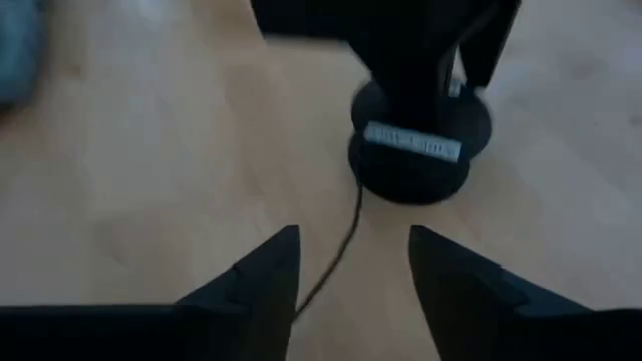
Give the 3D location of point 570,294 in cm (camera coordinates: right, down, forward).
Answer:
(11.1, 5.1, 14.6)

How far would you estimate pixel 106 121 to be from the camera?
210 millimetres

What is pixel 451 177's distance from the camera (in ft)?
0.54

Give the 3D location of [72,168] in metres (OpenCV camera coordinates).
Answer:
(-0.148, -0.007, 0.189)

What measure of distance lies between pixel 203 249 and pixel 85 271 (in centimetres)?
5.6

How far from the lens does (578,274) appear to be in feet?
0.49

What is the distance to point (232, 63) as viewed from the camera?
0.24m

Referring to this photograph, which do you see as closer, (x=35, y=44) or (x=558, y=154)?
(x=558, y=154)

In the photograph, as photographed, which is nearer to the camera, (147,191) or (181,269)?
(181,269)

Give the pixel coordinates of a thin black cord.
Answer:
[349,237]

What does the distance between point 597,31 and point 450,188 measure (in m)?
0.22

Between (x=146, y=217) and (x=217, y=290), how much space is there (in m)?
0.13

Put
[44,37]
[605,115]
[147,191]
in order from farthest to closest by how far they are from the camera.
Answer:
1. [44,37]
2. [605,115]
3. [147,191]

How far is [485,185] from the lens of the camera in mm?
179

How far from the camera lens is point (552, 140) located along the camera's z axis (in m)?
0.20

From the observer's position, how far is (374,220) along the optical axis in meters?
0.17

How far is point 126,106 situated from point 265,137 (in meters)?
0.10

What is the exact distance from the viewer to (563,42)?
0.25 m
